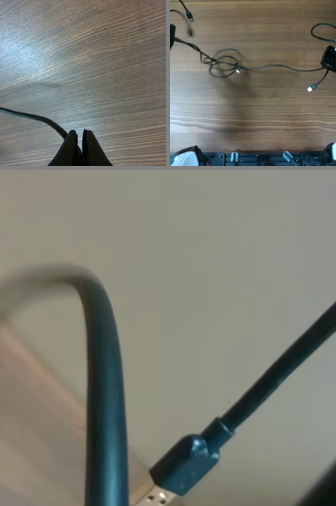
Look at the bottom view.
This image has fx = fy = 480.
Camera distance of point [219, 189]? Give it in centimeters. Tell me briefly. Point [219, 189] lies at roughly 44.8 cm from the camera.
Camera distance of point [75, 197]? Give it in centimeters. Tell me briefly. Point [75, 197] lies at roughly 46.0 cm from the camera.
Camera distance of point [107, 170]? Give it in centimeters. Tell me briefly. Point [107, 170] lies at roughly 44.0 cm from the camera.
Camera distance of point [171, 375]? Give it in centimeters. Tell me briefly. Point [171, 375] lies at roughly 63.8 cm from the camera.
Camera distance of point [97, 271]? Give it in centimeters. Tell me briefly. Point [97, 271] lies at roughly 52.2 cm from the camera.
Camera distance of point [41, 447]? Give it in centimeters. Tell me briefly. Point [41, 447] lies at roughly 58.4 cm from the camera.
